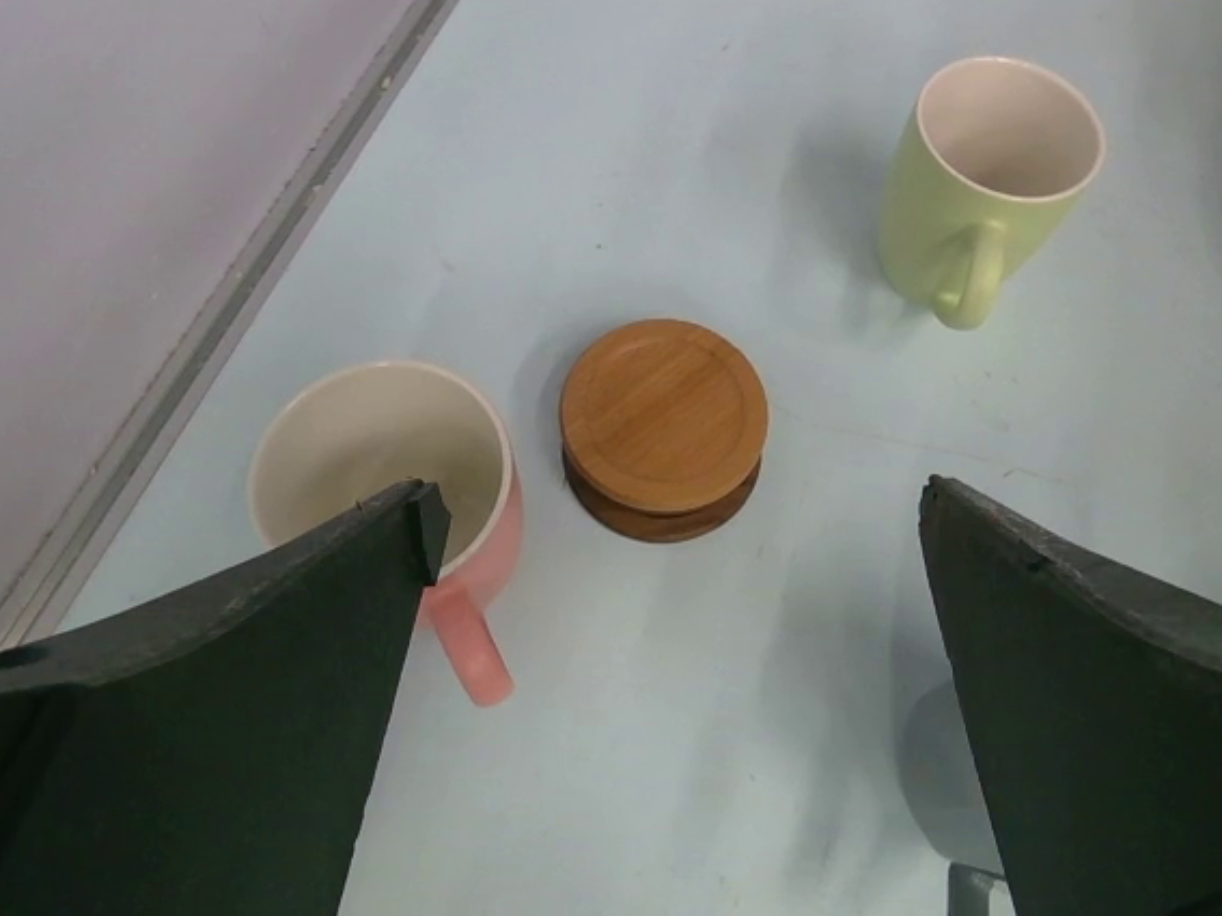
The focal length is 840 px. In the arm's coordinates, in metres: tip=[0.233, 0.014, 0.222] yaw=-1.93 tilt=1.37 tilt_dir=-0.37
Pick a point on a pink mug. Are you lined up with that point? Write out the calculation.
Pink mug: pixel (378, 425)
Where the gripper would land if lowered vertically: (653, 698)
Gap right in the picture ≈ -0.102 m
Gap up in the picture ≈ 0.083 m
Picture right, in the arm's axes = (cos(yaw), sin(yaw)) = (cos(-1.93), sin(-1.93)) = (-0.352, -0.936)
Picture up, in the arm's axes = (-sin(yaw), cos(yaw)) = (0.936, -0.352)
Move = gap right * picture right + gap up * picture up = -0.102 * (-0.352, -0.936) + 0.083 * (0.936, -0.352) = (0.114, 0.066) m
Goal = tip + move = (0.233, 0.014) + (0.114, 0.066) = (0.347, 0.080) m
Length of the move = sqrt(0.114^2 + 0.066^2) = 0.132 m
Lined up (within 0.02 m)? 0.132 >= 0.02, so no
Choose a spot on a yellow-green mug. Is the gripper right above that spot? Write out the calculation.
Yellow-green mug: pixel (1001, 149)
Where the gripper would land if lowered vertically: (653, 698)
Gap right in the picture ≈ 0.162 m
Gap up in the picture ≈ 0.239 m
Picture right, in the arm's axes = (cos(yaw), sin(yaw)) = (cos(-1.93), sin(-1.93)) = (-0.352, -0.936)
Picture up, in the arm's axes = (-sin(yaw), cos(yaw)) = (0.936, -0.352)
Move = gap right * picture right + gap up * picture up = 0.162 * (-0.352, -0.936) + 0.239 * (0.936, -0.352) = (0.167, -0.236) m
Goal = tip + move = (0.233, 0.014) + (0.167, -0.236) = (0.400, -0.222) m
Length of the move = sqrt(0.167^2 + (-0.236)^2) = 0.289 m
Lined up (within 0.02 m)? 0.289 >= 0.02, so no
